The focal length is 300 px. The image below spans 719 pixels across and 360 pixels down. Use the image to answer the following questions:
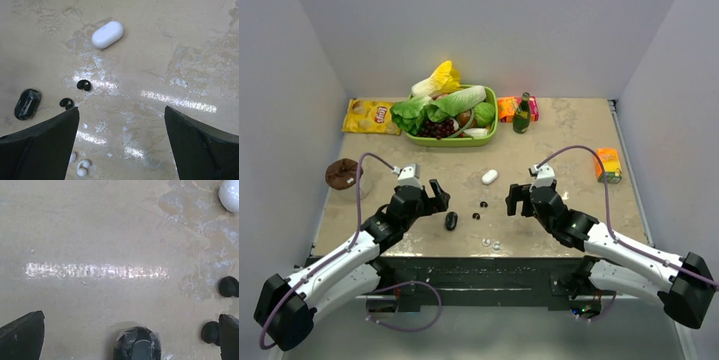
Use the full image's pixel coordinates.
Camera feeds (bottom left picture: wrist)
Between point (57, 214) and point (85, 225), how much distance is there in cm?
2.4

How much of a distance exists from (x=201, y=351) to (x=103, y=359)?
9.5 centimetres

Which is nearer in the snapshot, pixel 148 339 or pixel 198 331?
pixel 148 339

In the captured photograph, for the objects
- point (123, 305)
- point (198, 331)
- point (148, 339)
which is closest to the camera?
point (148, 339)

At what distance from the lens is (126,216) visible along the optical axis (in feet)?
0.89

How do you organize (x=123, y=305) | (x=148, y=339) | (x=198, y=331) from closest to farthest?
(x=148, y=339) → (x=123, y=305) → (x=198, y=331)

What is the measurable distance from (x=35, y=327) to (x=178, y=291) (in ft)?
0.55

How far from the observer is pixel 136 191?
0.28 meters

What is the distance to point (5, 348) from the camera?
11.0cm

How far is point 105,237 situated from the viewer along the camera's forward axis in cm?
26.0

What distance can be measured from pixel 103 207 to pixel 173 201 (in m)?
0.07

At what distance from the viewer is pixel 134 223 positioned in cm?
27.2

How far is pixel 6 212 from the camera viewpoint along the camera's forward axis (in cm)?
23.6

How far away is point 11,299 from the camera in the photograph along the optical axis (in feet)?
0.75

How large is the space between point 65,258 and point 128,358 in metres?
0.09

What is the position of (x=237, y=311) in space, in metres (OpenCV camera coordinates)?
(0.122, 0.042, 0.298)

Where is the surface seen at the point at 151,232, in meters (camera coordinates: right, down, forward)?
(0.031, -0.034, 0.277)

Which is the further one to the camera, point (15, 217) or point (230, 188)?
point (230, 188)

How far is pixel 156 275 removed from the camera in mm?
272

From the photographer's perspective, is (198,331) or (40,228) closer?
(40,228)

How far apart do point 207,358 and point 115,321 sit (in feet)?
0.33

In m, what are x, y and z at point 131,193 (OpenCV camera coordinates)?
(0.011, -0.070, 0.275)

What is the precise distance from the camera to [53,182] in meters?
0.25
